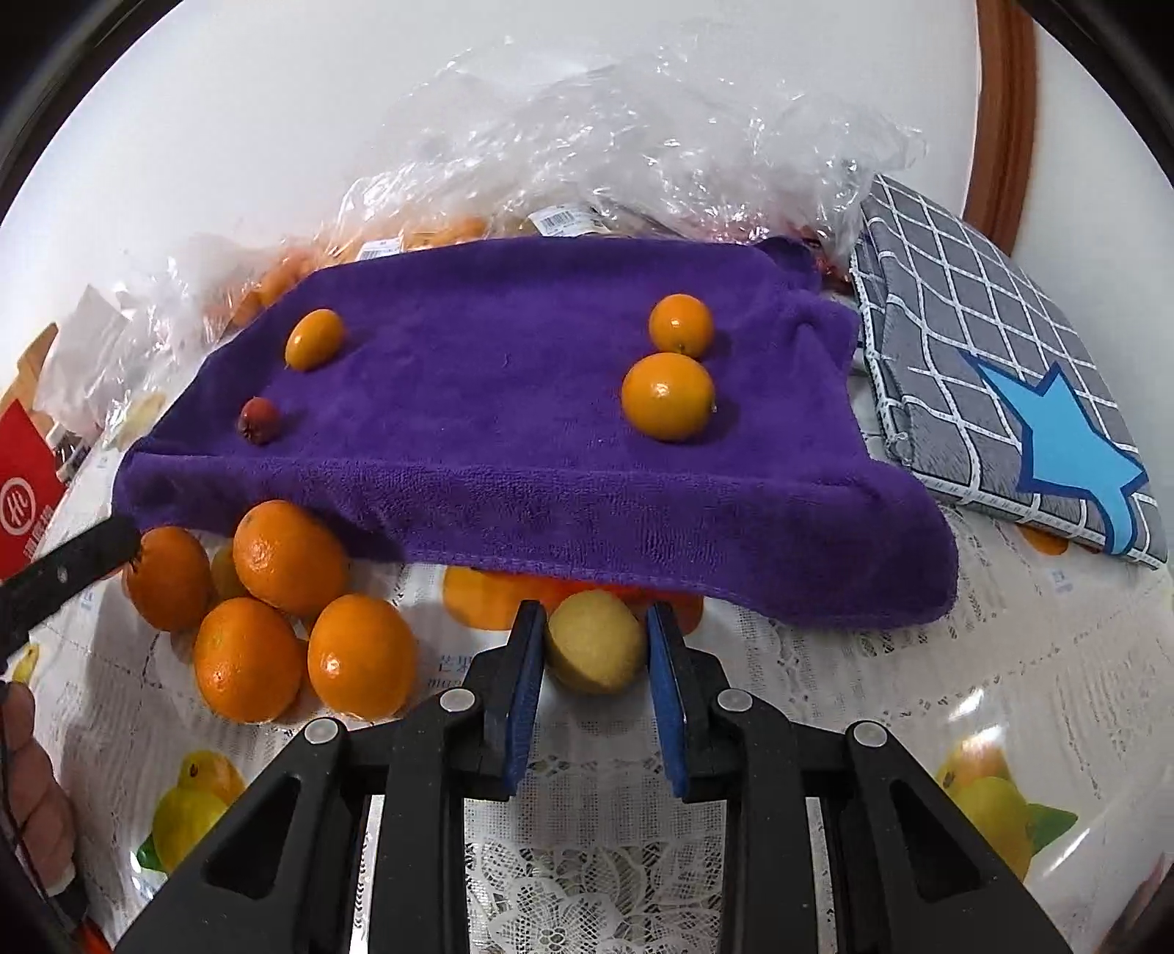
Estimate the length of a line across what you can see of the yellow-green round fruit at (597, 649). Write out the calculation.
Real size ≈ 2.8 cm
Endpoints: (597, 588), (597, 695)
Size in pixels = 695 − 588 = 107 px
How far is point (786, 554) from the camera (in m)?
0.113
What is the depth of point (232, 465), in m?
0.131
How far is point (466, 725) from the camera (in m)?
0.073
